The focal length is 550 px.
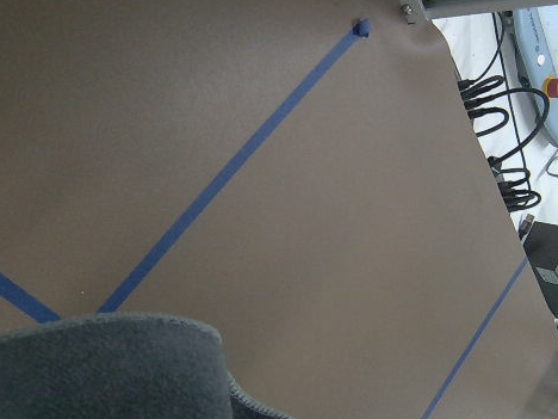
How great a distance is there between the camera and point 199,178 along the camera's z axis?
1.301 ft

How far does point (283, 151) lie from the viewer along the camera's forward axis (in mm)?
437

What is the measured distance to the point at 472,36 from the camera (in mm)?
714

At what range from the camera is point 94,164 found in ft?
1.152

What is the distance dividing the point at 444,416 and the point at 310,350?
10.13 inches

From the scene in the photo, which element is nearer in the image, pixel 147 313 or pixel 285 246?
pixel 147 313

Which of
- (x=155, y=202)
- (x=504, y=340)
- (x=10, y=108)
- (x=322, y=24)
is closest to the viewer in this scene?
(x=10, y=108)

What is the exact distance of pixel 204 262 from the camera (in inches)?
16.10

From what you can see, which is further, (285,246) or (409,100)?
(409,100)

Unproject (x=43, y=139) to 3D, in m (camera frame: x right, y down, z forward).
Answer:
(-0.136, -0.040, 0.331)

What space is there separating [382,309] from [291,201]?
167 millimetres

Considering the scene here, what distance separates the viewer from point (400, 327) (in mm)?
563

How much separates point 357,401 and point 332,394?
1.61 inches

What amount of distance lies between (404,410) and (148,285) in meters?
0.351

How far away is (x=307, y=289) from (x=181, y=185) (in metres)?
0.152

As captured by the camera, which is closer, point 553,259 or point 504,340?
point 504,340

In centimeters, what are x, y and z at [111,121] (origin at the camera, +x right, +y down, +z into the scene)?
(-10.3, -5.4, 35.3)

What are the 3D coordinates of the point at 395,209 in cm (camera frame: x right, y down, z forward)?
(11.2, 0.0, 52.9)

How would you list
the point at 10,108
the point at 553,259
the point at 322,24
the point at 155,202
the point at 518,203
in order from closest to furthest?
the point at 10,108
the point at 155,202
the point at 322,24
the point at 518,203
the point at 553,259

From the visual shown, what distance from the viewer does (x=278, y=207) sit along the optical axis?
44.2 cm

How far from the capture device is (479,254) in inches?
24.85

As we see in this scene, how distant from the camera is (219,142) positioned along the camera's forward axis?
1.319 feet

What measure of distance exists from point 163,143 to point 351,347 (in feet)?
0.886
